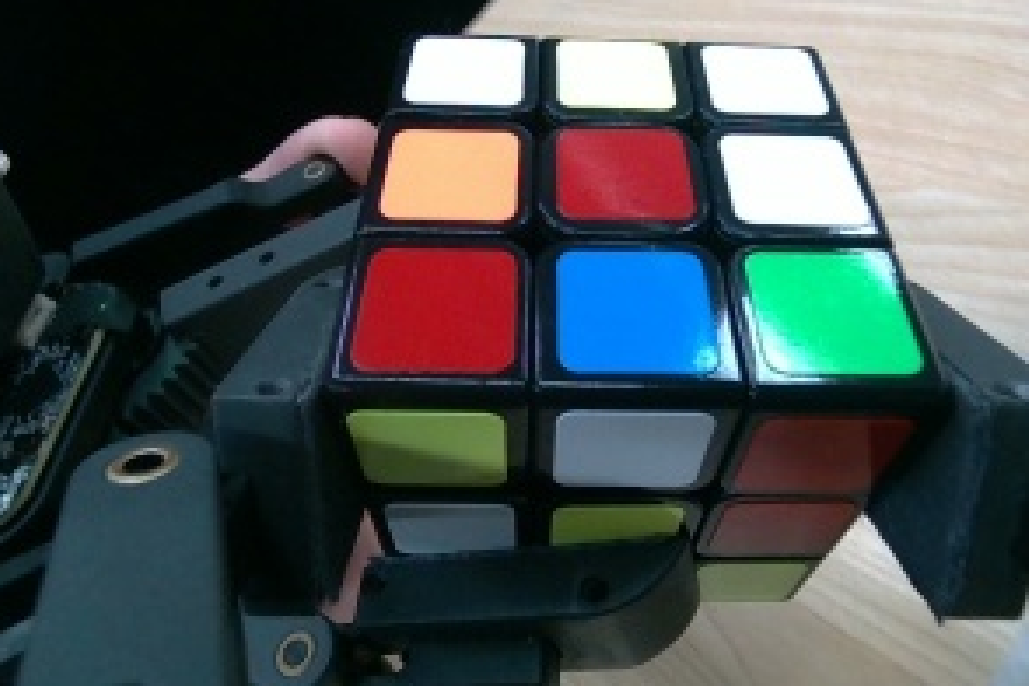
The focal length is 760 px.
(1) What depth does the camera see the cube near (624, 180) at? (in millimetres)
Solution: 83 millimetres
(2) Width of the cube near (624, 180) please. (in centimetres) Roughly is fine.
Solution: 6 centimetres
